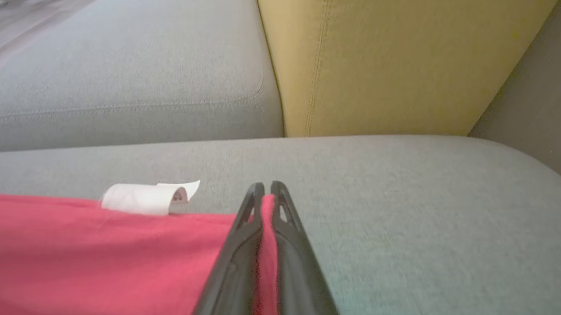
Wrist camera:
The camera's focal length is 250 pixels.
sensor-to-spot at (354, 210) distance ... 204 mm
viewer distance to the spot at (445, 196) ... 226 mm
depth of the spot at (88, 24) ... 554 mm
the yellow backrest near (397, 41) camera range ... 305 mm
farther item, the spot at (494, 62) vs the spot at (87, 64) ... The spot at (87, 64)
